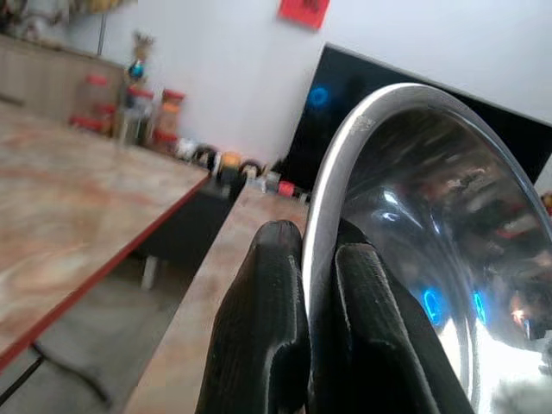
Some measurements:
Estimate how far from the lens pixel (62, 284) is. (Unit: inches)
14.1
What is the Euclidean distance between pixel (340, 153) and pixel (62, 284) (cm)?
37.6
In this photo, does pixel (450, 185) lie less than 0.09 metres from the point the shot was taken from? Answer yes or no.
No.
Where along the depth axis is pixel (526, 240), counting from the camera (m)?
0.162
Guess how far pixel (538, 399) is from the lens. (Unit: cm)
15.6
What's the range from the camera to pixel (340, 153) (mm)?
83
